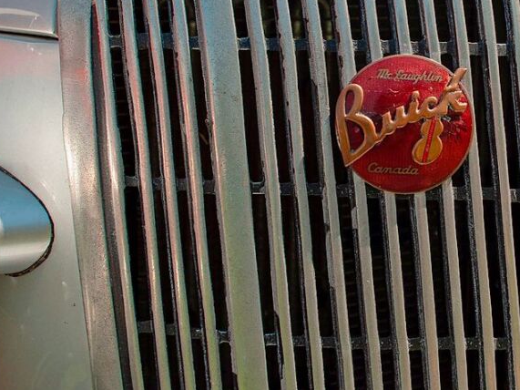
Any idea how wide the round car badge seen at x=404, y=124 is? Round it. Answer in a sentence.
From the image, the width of the round car badge seen at x=404, y=124 is estimated at 3 inches.
